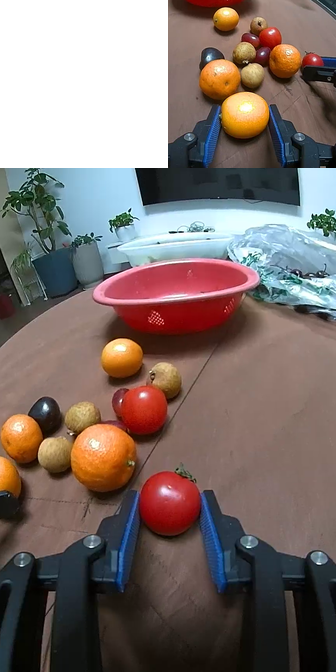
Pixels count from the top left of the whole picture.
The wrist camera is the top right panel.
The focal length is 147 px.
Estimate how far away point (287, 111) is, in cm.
14.7
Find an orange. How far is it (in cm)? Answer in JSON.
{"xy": [245, 114], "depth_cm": 10.1}
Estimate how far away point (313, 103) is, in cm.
15.9
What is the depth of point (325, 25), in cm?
32.0
